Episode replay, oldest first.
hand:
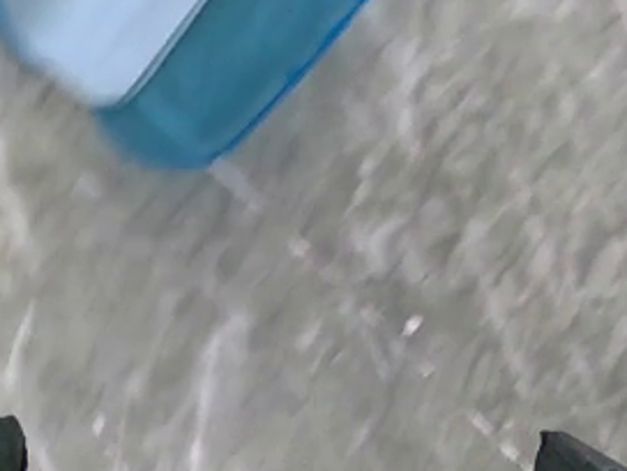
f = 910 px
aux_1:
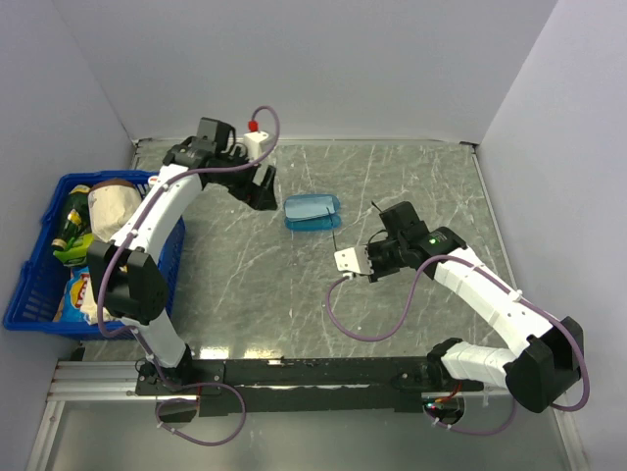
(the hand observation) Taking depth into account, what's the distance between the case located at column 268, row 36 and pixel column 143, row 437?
About 157 mm, straight-line.
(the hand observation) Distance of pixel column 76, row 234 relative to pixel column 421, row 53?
Somewhere around 150 mm.
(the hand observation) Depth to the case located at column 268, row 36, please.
It's about 347 mm away.
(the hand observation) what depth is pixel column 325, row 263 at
353 mm or so.
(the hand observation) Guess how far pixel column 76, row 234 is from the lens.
328 mm.
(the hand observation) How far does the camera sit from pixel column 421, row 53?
That's 364 mm.
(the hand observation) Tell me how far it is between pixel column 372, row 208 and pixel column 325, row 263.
Close to 29 mm.
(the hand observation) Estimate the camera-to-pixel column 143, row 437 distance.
333 mm, roughly.
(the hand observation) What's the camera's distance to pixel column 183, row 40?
It's roughly 339 mm from the lens.
